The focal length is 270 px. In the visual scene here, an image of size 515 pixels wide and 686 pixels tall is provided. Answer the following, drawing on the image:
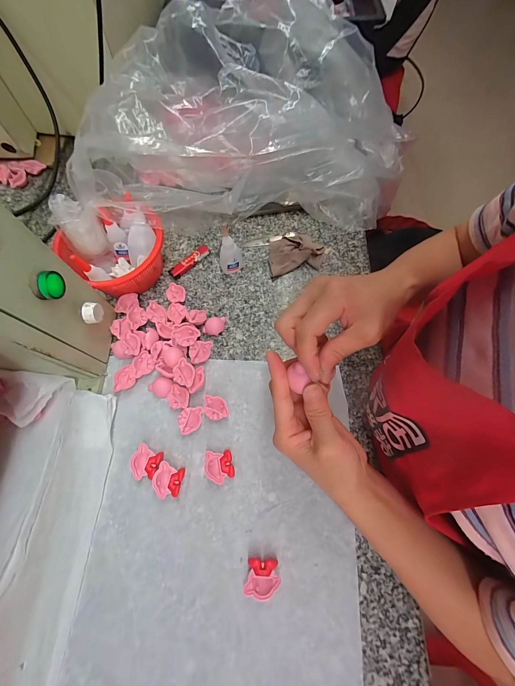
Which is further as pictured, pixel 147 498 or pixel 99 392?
pixel 99 392

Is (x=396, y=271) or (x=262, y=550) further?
(x=262, y=550)

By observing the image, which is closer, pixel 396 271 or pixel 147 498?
pixel 396 271

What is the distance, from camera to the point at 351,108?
492mm

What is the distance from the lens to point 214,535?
314 mm

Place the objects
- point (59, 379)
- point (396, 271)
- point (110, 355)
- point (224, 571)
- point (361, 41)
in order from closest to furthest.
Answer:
1. point (396, 271)
2. point (224, 571)
3. point (59, 379)
4. point (110, 355)
5. point (361, 41)

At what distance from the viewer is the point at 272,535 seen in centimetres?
31.1

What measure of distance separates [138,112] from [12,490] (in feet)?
1.556

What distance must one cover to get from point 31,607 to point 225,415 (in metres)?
0.271

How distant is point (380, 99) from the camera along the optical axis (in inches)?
20.47

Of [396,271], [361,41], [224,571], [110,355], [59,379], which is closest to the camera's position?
[396,271]

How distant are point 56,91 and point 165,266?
373mm

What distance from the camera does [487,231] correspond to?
289 millimetres

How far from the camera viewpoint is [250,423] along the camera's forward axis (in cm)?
35.7

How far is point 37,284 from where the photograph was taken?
0.262 meters

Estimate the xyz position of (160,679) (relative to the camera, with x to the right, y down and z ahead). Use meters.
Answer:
(-0.096, 0.331, 0.270)

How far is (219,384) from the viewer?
376mm

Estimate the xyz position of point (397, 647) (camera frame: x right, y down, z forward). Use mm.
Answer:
(139, 304, 273)

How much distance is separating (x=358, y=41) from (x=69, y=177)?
53.4 cm

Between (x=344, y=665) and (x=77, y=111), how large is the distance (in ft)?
2.946

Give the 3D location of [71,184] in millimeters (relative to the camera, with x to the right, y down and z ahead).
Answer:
(-222, -189, 326)

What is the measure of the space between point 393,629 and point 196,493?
24.4 centimetres

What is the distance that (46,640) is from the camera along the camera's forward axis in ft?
0.905
